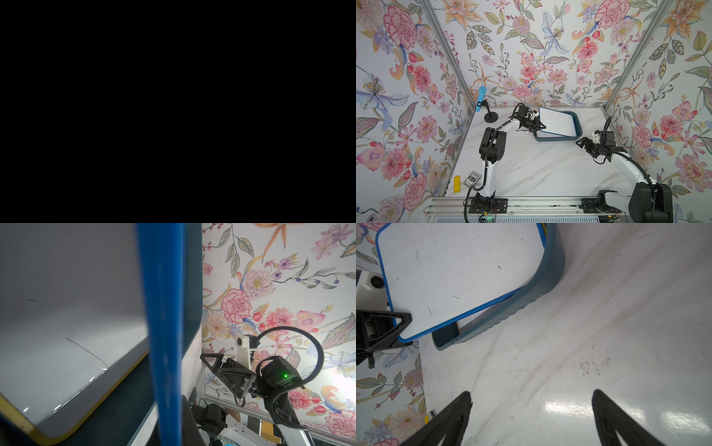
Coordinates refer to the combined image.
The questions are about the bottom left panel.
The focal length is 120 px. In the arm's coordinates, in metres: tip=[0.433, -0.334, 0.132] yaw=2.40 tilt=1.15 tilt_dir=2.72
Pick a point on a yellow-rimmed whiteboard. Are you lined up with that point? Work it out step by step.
Yellow-rimmed whiteboard: at (67, 358)
Spot straight below the gripper: (91, 372)
Gap right in the picture ~ -0.021 m
Gap up in the picture ~ 0.024 m
Picture right, in the arm's axes = (cos(yaw), sin(yaw)) = (cos(2.40), sin(2.40)) = (-0.737, 0.675)
Picture up, in the arm's axes = (-sin(yaw), cos(yaw)) = (-0.675, -0.737)
Move = gap right * picture right + gap up * picture up = -0.021 * (-0.737, 0.675) + 0.024 * (-0.675, -0.737) = (-0.001, -0.032) m
Goal = tip + move = (0.433, -0.334) + (-0.001, -0.032) = (0.432, -0.366) m
Length of the move = sqrt((-0.001)**2 + (-0.032)**2) = 0.032 m
Lined up (within 0.02 m)? 0.032 >= 0.02, so no
